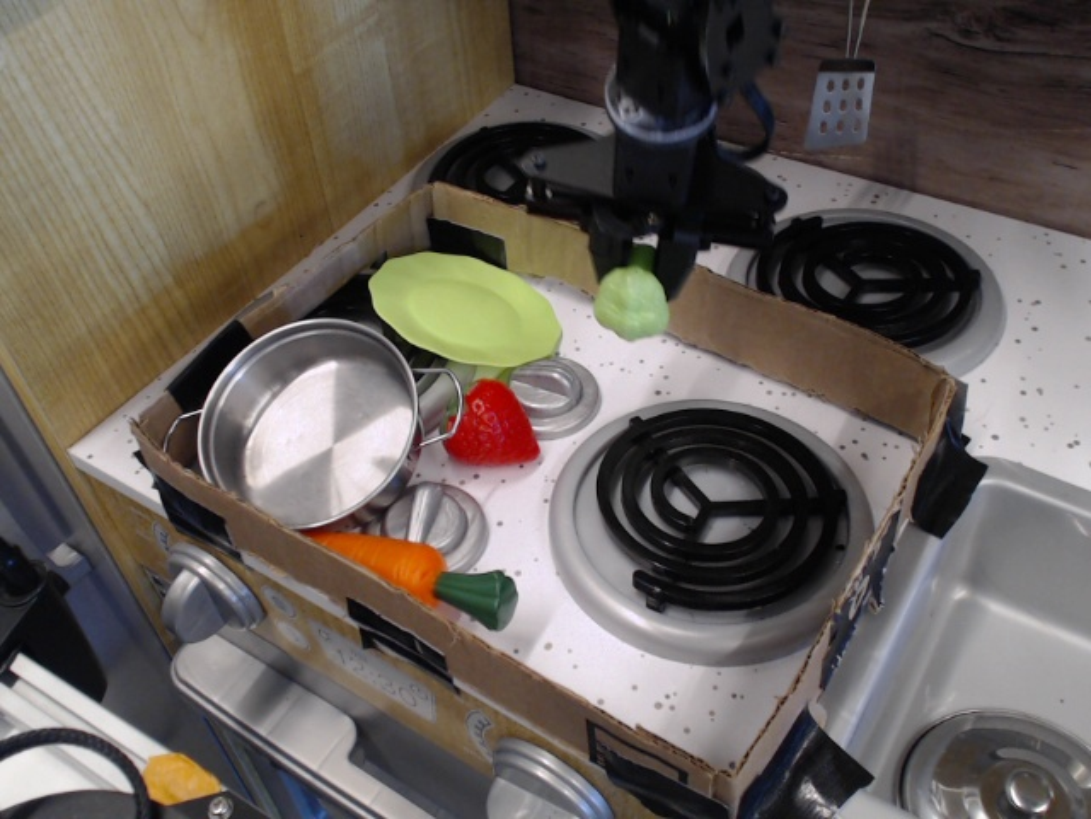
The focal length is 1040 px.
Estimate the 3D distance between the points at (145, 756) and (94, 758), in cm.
1.3
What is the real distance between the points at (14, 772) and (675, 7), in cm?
27.7
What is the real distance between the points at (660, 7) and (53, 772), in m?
0.27
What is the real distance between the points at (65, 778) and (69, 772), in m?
0.002
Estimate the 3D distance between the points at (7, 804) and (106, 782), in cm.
2.4
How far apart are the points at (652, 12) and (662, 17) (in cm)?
0.7
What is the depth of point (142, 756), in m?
0.27
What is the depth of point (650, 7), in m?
0.30
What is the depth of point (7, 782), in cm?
26.3
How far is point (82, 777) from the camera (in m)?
0.26
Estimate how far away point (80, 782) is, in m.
0.26
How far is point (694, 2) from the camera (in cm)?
31.2
